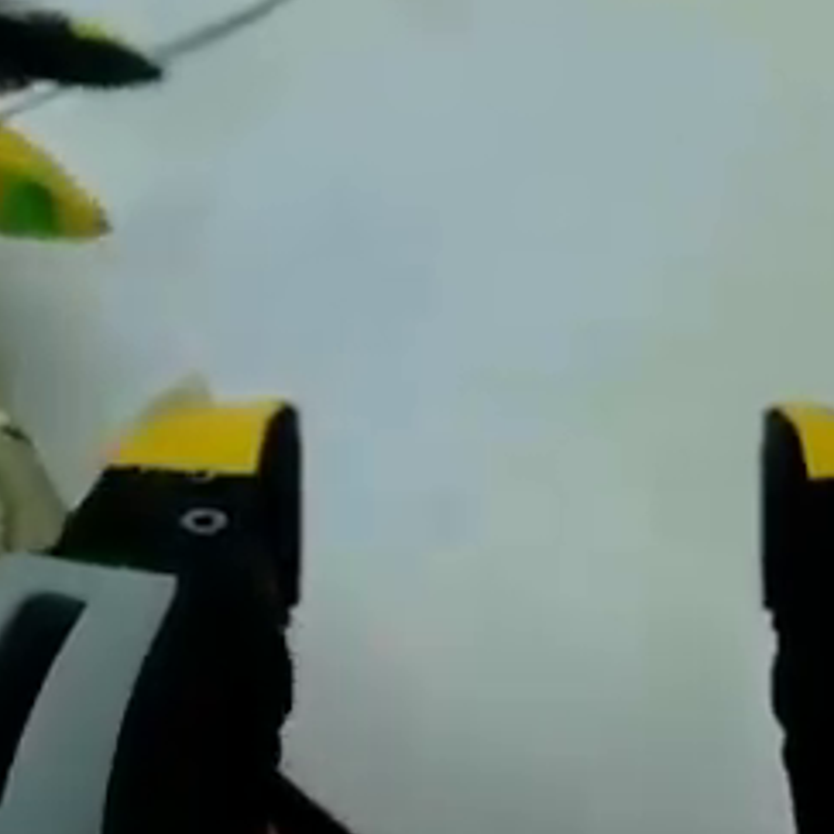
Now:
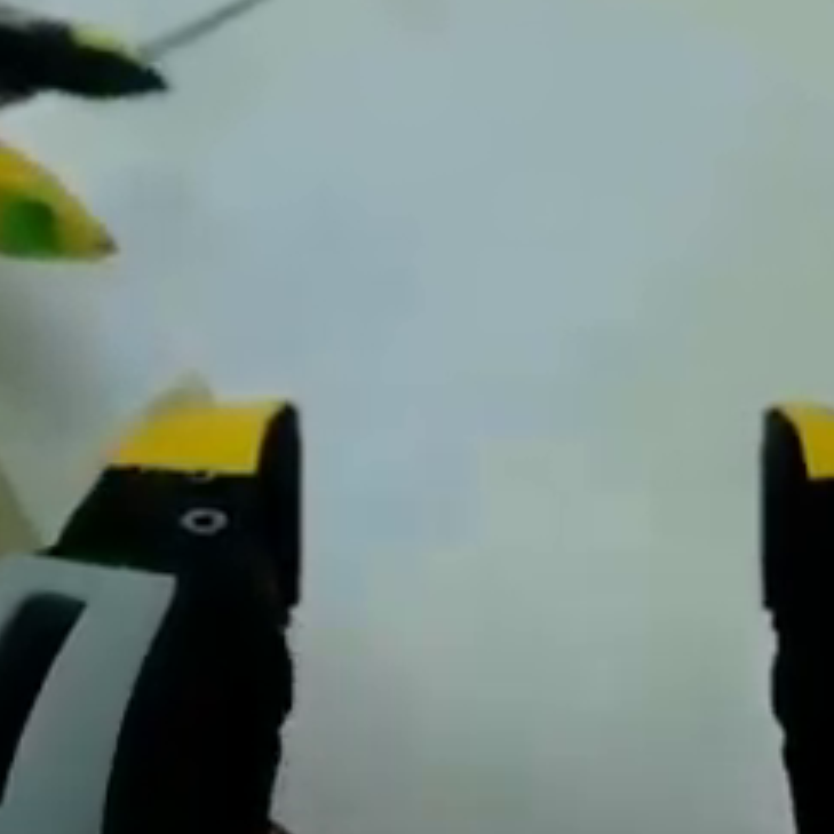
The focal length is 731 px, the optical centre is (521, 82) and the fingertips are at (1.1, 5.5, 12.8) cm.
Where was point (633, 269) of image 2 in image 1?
[656, 267]
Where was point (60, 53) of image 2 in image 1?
[60, 43]
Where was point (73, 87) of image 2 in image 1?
[79, 80]
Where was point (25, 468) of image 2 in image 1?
[51, 457]
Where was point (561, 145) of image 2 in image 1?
[586, 146]
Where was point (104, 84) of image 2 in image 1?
[108, 74]
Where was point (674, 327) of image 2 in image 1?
[695, 324]
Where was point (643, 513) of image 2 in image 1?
[646, 513]
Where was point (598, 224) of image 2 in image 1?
[623, 223]
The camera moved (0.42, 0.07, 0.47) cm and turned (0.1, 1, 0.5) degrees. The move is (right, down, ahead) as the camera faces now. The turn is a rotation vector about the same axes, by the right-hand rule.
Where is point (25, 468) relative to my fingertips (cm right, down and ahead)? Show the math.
Same point in image 1: (51, 457)
Lens distortion: too large to triangulate
Depth: about 17.4 cm
Right of the camera: about -16.4 cm
Down from the camera: about 12.8 cm
From the fingertips = (right, down, depth) - fingertips = (-16.4, 12.8, 17.4) - (1.1, 5.5, 12.8) = (-17.5, 7.3, 4.6) cm
Would closing now pinch that exact spot? no
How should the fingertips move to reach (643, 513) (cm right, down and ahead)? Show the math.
Same point in image 1: (646, 513)
Lens distortion: too large to triangulate
Depth: about 16.5 cm
Right of the camera: about 3.2 cm
Down from the camera: about 11.3 cm
From the fingertips = (right, down, depth) - fingertips = (3.2, 11.3, 16.5) - (1.1, 5.5, 12.8) = (2.1, 5.8, 3.7) cm
Would closing now pinch that exact spot? no
